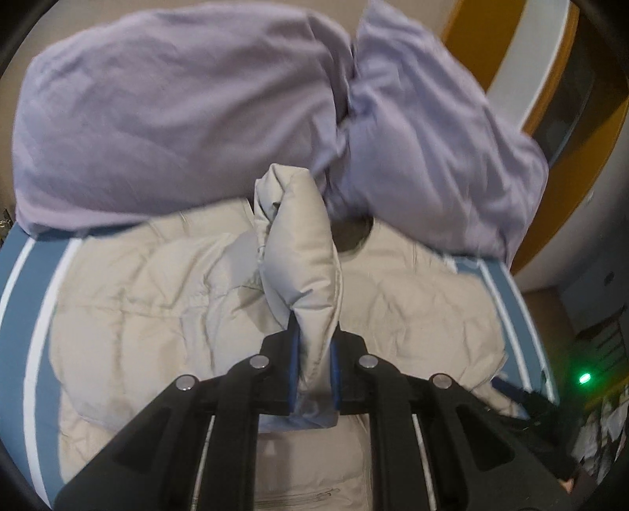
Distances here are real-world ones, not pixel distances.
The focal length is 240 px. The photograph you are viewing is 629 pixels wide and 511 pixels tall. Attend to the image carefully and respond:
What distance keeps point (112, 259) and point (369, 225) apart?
0.370m

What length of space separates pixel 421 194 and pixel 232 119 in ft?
0.930

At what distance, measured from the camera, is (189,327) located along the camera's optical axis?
7.56 inches

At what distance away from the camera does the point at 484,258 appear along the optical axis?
49.7cm

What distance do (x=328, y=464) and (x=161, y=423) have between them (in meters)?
0.165

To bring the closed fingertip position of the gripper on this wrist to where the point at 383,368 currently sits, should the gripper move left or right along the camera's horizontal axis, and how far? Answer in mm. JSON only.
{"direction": "right", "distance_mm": 23}

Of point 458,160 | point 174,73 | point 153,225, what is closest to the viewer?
point 174,73

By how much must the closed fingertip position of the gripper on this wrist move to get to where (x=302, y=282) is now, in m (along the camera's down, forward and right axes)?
(-0.024, -0.028, -0.004)

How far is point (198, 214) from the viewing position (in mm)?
290

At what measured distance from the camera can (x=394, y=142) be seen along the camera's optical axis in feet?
0.966

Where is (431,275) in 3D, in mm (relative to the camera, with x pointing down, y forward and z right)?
(28, 326, 175)

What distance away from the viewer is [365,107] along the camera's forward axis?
0.289 meters

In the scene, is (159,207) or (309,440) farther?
(159,207)

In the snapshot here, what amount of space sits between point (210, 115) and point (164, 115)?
5.7 centimetres

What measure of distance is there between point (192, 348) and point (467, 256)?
1.800ft

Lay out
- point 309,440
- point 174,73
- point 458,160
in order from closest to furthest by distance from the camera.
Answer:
point 309,440 < point 174,73 < point 458,160

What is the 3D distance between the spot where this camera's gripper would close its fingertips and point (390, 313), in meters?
0.168

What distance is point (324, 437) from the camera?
161 millimetres

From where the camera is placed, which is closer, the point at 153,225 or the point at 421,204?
the point at 153,225

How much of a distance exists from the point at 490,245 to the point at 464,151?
0.263 metres

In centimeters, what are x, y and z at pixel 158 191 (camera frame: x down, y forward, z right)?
(-8.4, 25.9, -20.0)

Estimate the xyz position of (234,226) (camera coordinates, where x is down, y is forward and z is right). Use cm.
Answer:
(-3.8, 29.1, -9.9)

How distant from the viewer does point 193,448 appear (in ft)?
0.150

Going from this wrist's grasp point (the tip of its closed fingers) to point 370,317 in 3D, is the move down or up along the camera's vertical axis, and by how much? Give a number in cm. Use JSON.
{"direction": "down", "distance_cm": 3.7}

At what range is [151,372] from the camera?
166mm

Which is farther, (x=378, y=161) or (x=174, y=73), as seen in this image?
(x=378, y=161)

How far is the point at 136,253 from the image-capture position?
23.0 cm
